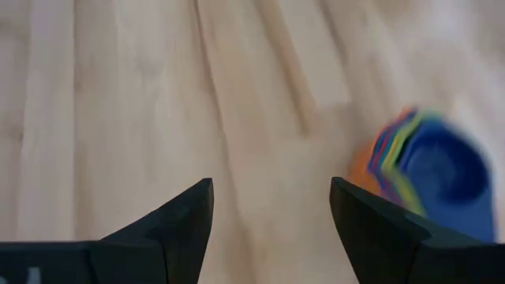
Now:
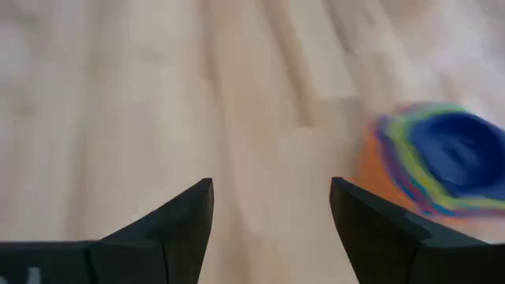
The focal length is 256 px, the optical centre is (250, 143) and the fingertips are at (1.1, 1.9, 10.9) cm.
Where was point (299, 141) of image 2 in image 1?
[297, 148]
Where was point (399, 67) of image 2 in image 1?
[394, 71]
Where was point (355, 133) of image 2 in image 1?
[352, 139]
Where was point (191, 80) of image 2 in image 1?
[186, 90]
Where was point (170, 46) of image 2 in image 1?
[161, 54]
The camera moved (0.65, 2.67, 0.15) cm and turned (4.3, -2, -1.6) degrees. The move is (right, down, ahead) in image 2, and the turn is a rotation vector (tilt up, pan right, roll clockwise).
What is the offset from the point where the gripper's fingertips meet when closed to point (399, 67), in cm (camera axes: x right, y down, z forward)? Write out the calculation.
Same point in image 1: (394, 71)
Lens distortion: small
With the camera's turn undone = (394, 71) rotated by (-4.3, 2, 1.6) degrees = (405, 94)
Shift in y = 94 - 67 = 27 px
Pixels from centre = 94 - 143 = -49 px
Depth = (focal length * move down - pixels from centre * move ahead) / shift = (256 * 2.67 - (-49) * 0.15) / 27 = (683.52 - (-7.35)) / 27 = 690.87 / 27 = 25.6 cm
Right of the camera ~ 15.2 cm
Down from the camera ~ -7.7 cm
From the fingertips = (right, down, depth) - fingertips = (15.2, -7.7, 25.6) - (1.1, 1.9, 10.9) = (14.1, -9.6, 14.7) cm
Would the fingertips close on that exact spot? no
